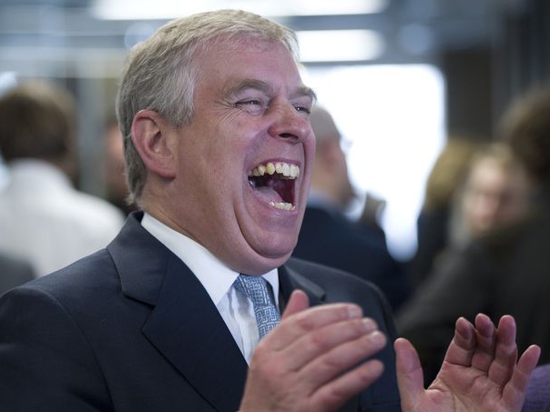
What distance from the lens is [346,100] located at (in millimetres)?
10280

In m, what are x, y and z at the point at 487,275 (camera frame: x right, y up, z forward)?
(0.64, -0.21, 3.15)

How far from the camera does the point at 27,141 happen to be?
11.8 feet

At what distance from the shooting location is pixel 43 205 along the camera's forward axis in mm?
3505

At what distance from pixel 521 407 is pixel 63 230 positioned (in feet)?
6.60

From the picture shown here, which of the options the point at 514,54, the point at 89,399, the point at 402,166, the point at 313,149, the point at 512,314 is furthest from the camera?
the point at 402,166

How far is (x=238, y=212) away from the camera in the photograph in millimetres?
1870

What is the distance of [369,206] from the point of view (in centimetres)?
578

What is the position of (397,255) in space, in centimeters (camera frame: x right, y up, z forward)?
(118, -47, 1001)

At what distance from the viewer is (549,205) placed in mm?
3245

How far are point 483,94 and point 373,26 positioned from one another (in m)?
1.93

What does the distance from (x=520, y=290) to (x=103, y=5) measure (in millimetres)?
6213

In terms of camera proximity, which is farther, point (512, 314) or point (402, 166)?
point (402, 166)

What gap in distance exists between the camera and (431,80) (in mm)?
10778

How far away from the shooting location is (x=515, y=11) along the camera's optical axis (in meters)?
8.00

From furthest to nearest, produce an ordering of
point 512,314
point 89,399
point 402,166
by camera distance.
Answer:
point 402,166, point 512,314, point 89,399

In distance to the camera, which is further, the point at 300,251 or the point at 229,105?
the point at 300,251

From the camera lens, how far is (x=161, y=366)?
5.62 feet

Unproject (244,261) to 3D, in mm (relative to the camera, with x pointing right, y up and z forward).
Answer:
(-55, -100, 1878)

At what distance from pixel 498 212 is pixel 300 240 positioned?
67.4 inches

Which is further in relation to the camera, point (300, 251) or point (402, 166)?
point (402, 166)

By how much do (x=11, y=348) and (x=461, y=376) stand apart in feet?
2.44

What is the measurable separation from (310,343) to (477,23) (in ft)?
28.8
